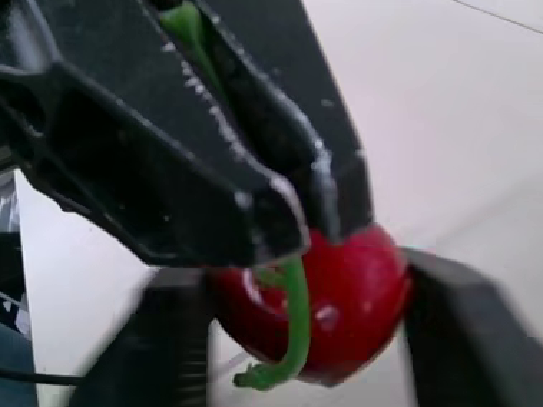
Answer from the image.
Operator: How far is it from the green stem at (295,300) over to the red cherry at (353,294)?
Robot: Roughly 0.008m
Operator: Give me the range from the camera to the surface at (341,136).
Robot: Roughly 0.061m
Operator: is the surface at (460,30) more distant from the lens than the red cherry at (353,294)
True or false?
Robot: True
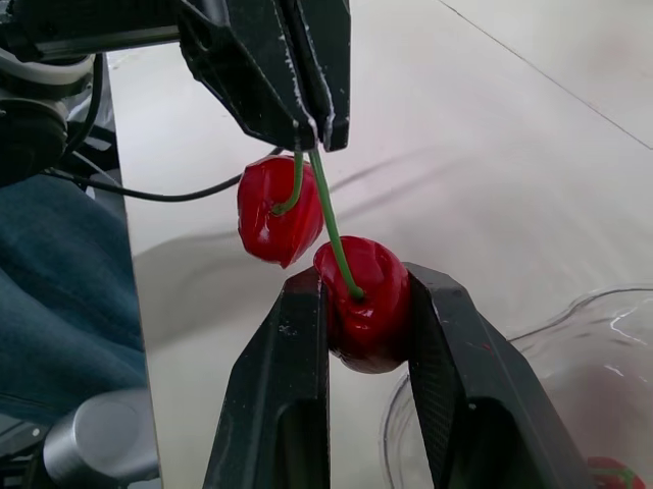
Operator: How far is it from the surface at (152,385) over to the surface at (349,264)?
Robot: Roughly 0.195m
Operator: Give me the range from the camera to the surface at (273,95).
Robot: Roughly 0.066m
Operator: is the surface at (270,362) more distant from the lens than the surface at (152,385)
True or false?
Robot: False
